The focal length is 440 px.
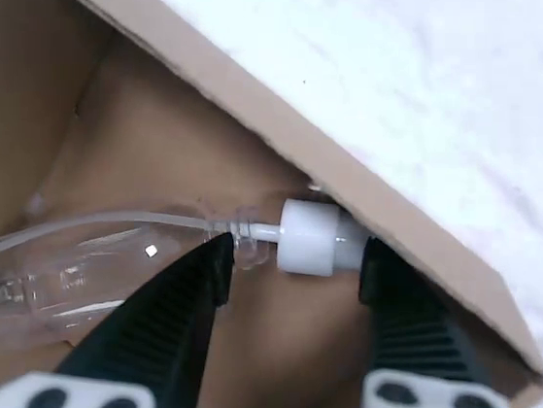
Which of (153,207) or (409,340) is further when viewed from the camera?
(153,207)

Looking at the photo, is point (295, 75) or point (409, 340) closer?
point (409, 340)

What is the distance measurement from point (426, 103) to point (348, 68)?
2.5cm

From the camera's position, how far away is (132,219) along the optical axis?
168 mm

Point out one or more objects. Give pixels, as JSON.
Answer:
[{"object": "clear plastic bottle", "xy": [73, 271]}]

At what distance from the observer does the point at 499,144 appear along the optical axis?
12.5cm

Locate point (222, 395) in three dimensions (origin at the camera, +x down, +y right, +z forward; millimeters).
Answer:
(79, -20, 181)

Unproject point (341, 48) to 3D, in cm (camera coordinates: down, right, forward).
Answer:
(-4.7, 2.1, 13.1)

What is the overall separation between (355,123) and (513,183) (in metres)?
0.05

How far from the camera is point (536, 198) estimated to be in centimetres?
12.6

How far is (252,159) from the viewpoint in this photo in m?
0.15

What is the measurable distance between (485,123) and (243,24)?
0.256 ft

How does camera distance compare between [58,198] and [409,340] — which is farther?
[58,198]

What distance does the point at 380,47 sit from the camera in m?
0.13

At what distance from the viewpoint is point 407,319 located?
0.10 meters

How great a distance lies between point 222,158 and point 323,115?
0.04m

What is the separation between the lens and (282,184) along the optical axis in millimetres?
149

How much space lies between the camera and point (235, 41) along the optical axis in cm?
14.0
